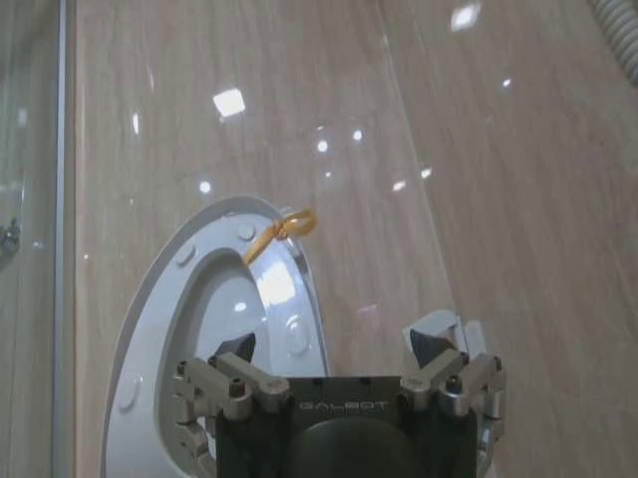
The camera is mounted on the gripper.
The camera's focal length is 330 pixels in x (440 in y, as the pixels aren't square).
**I'd like the distance from the camera to the lid @ [159, 329]. (in inches)**
24.0

**Compute the norm of the vector from the spot at pixel [130, 389] to the lid @ [159, 329]. (in inches)**
3.6

**For this image, determine the depth of the spot at pixel [37, 230]. (in inches)**
38.9

**What distance is the spot at pixel [130, 389] from the camera at, in inches?**
22.4

**What's the camera's distance to the spot at pixel [404, 227], in inches?**
35.2

